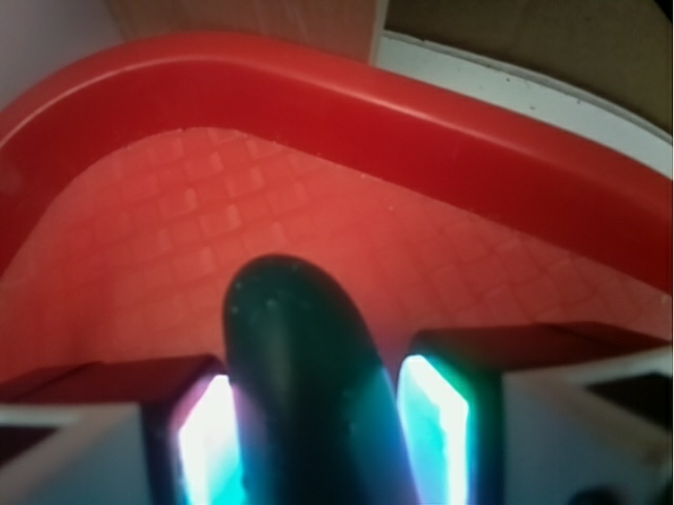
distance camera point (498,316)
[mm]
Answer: 71mm
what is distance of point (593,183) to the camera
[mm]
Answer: 64mm
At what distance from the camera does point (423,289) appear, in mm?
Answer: 73mm
